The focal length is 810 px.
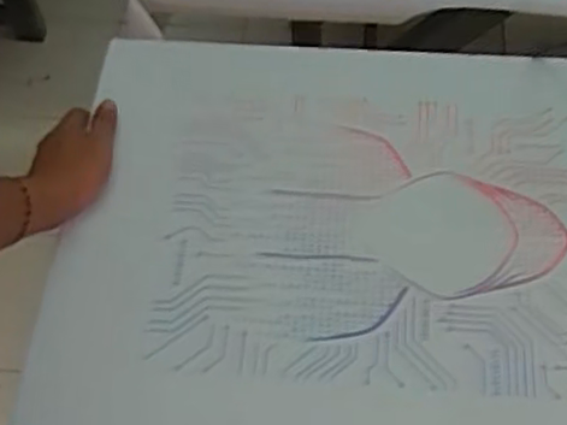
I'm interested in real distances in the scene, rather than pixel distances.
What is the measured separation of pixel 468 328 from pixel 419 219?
108 mm

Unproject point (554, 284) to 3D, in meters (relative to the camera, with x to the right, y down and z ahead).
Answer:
(0.218, 0.059, 0.652)

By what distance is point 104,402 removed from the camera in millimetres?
606

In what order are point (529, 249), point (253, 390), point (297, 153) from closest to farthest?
1. point (253, 390)
2. point (529, 249)
3. point (297, 153)

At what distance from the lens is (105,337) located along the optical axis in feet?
2.085

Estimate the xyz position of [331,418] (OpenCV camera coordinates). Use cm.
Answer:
(3.6, 15.3, 59.2)

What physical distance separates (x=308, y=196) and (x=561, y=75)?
278 mm

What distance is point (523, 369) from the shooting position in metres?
0.613

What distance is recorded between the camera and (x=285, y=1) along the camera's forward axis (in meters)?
0.878

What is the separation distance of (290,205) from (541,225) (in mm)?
213

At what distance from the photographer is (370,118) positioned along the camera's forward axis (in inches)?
30.24

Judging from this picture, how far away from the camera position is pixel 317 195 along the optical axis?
28.22 inches

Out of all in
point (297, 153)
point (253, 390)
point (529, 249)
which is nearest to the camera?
point (253, 390)

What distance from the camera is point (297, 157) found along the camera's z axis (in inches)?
29.28

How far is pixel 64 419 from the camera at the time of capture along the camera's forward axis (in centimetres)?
59.7

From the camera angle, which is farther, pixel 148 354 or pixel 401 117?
pixel 401 117

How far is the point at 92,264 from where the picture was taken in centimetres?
67.5

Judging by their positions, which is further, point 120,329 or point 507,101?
point 507,101

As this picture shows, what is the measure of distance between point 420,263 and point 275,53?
0.902ft

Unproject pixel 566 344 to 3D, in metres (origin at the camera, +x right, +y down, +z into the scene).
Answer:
(0.219, 0.103, 0.624)

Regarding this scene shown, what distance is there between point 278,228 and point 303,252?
0.032 metres

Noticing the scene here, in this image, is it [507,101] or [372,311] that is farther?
[507,101]

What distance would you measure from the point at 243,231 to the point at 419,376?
195 mm
